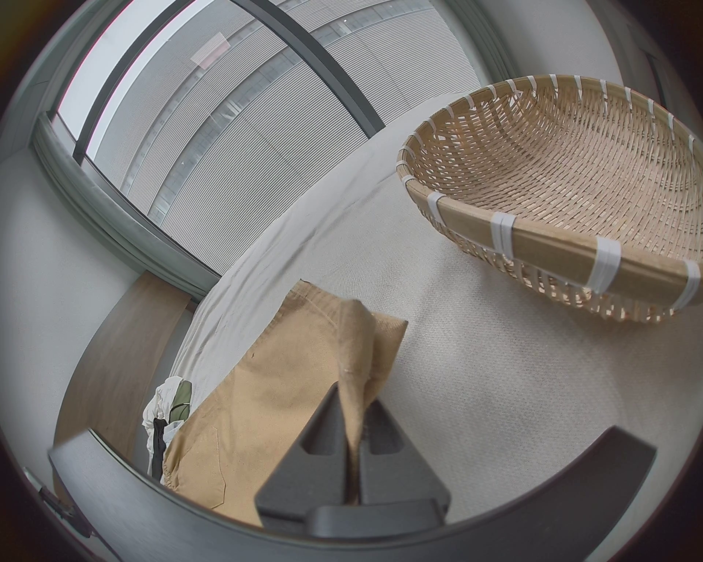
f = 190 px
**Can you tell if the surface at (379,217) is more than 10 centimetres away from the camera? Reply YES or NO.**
YES

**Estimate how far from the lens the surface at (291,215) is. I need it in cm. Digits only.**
72.4

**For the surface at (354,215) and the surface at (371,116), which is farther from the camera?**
surface at (371,116)

